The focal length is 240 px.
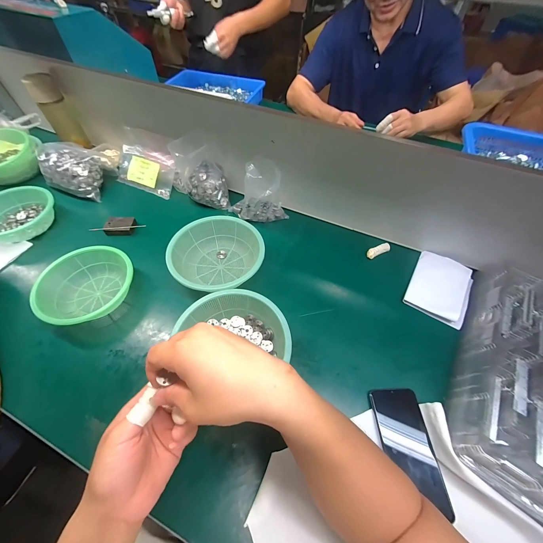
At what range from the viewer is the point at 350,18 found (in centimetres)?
81.0

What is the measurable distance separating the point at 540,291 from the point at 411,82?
828mm

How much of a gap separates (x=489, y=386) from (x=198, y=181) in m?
0.690

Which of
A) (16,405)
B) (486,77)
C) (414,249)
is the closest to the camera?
(16,405)

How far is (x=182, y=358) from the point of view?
0.677 feet

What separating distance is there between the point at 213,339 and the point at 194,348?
18 millimetres

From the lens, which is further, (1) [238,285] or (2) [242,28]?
(2) [242,28]

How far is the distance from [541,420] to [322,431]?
1.153ft

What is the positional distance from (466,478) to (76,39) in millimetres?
1264

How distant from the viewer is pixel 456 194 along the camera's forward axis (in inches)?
19.78

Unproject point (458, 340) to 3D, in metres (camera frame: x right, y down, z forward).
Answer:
(0.347, 0.128, 0.449)

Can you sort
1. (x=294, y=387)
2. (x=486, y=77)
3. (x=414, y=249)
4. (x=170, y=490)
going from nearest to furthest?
(x=294, y=387) → (x=170, y=490) → (x=414, y=249) → (x=486, y=77)

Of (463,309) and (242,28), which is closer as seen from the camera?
(463,309)

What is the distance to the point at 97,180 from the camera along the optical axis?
652 mm

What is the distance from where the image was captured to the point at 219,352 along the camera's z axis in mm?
213

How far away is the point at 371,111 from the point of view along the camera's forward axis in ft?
3.156

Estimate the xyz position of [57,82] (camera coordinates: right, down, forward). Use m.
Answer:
(-0.577, -0.511, 0.652)

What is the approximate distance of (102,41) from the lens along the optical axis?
2.372ft

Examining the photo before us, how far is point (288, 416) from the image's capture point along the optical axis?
0.667 ft

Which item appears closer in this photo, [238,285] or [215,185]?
[238,285]

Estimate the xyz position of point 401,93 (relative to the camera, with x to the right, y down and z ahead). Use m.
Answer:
(0.482, -0.657, 0.894)

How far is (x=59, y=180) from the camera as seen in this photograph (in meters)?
0.619

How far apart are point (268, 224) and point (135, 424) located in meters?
0.487
